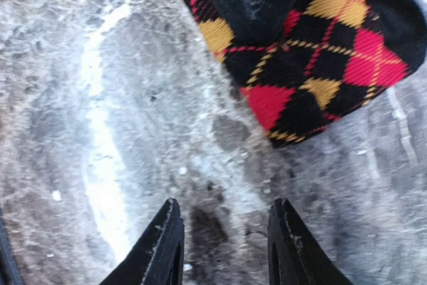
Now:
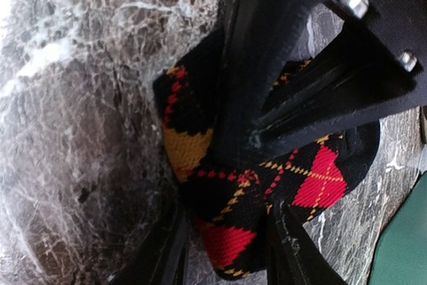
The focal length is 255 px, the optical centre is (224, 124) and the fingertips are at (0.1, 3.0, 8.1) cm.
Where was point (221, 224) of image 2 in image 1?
[256, 85]
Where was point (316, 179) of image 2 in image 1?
[365, 60]
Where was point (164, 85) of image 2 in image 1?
out of view
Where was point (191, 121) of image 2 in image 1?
[209, 11]
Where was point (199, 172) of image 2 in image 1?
[231, 49]
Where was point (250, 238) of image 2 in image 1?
[288, 95]
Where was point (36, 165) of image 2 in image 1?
[117, 82]
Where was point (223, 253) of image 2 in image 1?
[262, 114]
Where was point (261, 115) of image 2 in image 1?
out of view
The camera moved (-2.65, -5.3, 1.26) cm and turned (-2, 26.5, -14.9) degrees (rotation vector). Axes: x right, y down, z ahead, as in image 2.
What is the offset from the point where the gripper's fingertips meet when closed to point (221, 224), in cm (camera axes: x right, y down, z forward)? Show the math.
Match in image 1: (256, 85)
Lens distortion: small
With the camera's turn undone = (256, 85) rotated by (2, -26.5, 14.9) degrees = (147, 68)
Disparity in y = 68 − 224 = -156 px
Pixels from centre = 68 − 124 = -56 px
Depth = (focal length × move down − pixels from centre × move ahead) ÷ disparity = (255 × (-5.3) − (-56) × 1.26) ÷ (-156) = (-1351.5 − (-70.56)) ÷ (-156) = -1280.94 ÷ (-156) = 8.2 cm
Right of the camera ≈ -0.1 cm
Down from the camera ≈ 3.4 cm
Offset = (right, down, depth) − fingertips = (-0.1, 3.4, 8.2) − (0.1, 3.0, 8.1) = (-0.2, 0.4, 0.1) cm
Between the fingers? yes
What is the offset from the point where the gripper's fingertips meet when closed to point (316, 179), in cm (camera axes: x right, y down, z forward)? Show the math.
Match in image 1: (365, 60)
Lens distortion: large, but it mostly cancels out here
With the camera's turn undone = (365, 60) rotated by (2, -26.5, 14.9) degrees = (247, 79)
Disparity in y = 79 − 179 = -100 px
Pixels from centre = 79 − 124 = -45 px
Depth = (focal length × move down − pixels from centre × move ahead) ÷ disparity = (255 × (-5.3) − (-45) × 1.26) ÷ (-100) = (-1351.5 − (-56.7)) ÷ (-100) = -1294.8 ÷ (-100) = 12.9 cm
Right of the camera ≈ 5.0 cm
Down from the camera ≈ 3.0 cm
Offset = (right, down, depth) − fingertips = (5.0, 3.0, 12.9) − (0.1, 3.0, 8.1) = (4.9, 0.0, 4.8) cm
Between the fingers? no
